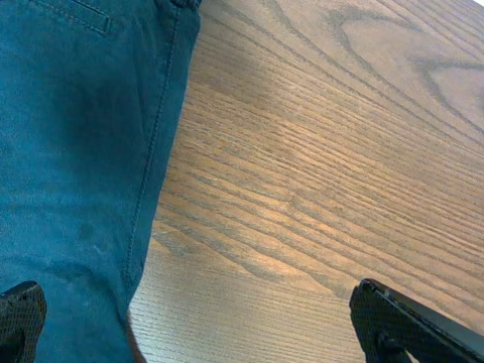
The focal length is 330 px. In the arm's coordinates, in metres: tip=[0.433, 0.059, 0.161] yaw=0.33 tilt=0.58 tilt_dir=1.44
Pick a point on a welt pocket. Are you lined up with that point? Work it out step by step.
Welt pocket: at (92, 23)
Spot straight below the gripper: (139, 238)
Error right in the image ≈ -0.038 m
Error up in the image ≈ 0.140 m
Image right, in the arm's axes = (cos(yaw), sin(yaw)) = (cos(0.33), sin(0.33)) = (0.946, 0.324)
Image up, in the arm's axes = (-sin(yaw), cos(yaw)) = (-0.324, 0.946)
Move = error right × image right + error up × image up = -0.038 × (0.946, 0.324) + 0.140 × (-0.324, 0.946) = (-0.081, 0.120) m
Goal = tip + move = (0.433, 0.059) + (-0.081, 0.120) = (0.352, 0.179) m
Distance to move = √((-0.081)² + 0.120²) = 0.145 m
Lined up (within 0.02 m)? 0.145 ≥ 0.02, so no
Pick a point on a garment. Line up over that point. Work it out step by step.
Garment: at (29, 87)
Spot straight below the gripper: (139, 238)
Error right in the image ≈ -0.070 m
Error up in the image ≈ 0.094 m
Image right, in the arm's axes = (cos(yaw), sin(yaw)) = (cos(0.33), sin(0.33)) = (0.946, 0.324)
Image up, in the arm's axes = (-sin(yaw), cos(yaw)) = (-0.324, 0.946)
Move = error right × image right + error up × image up = -0.070 × (0.946, 0.324) + 0.094 × (-0.324, 0.946) = (-0.097, 0.066) m
Goal = tip + move = (0.433, 0.059) + (-0.097, 0.066) = (0.336, 0.125) m
Distance to move = √((-0.097)² + 0.066²) = 0.117 m
Already lined up (within 0.02 m)? 0.117 ≥ 0.02, so no
